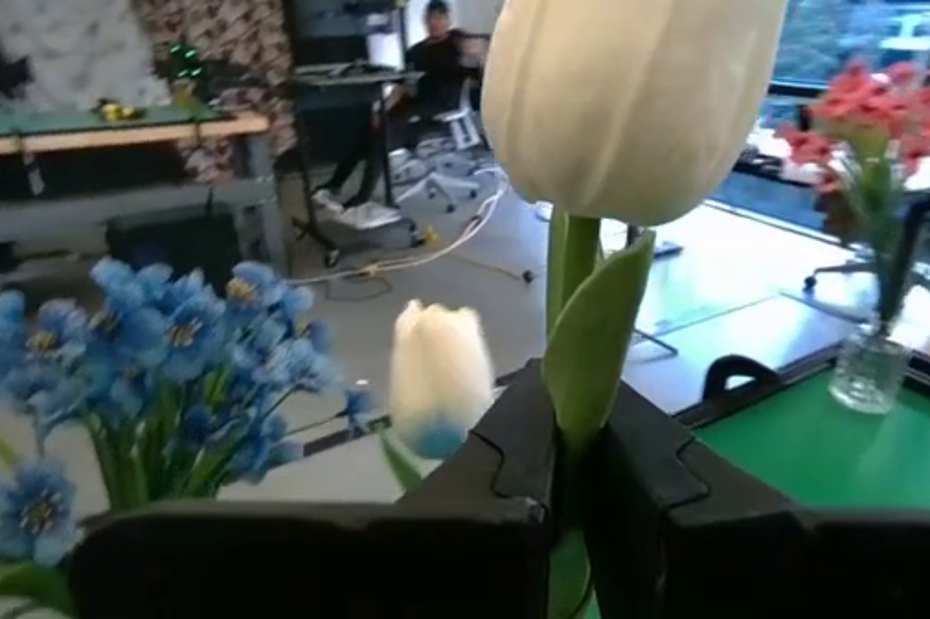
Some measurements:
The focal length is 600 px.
If the white flower located at (635, 41) and the vase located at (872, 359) were towed in a line straight toward the camera, would the white flower located at (635, 41) be in front? Answer: yes
If a horizontal line sweeps down the photo from its top edge, which would it touch first, the vase or the white flower located at (635, 41)? Answer: the white flower
After spinning the image half a turn, is the vase on the right-hand side? Answer: no
If this photo were mirrored horizontally, which would appear on the left, the white flower located at (635, 41) or the vase? Answer: the vase
If the image were displayed upside down on a monitor, which of the vase or the white flower located at (635, 41) would a viewer see further down the screen? Answer: the white flower
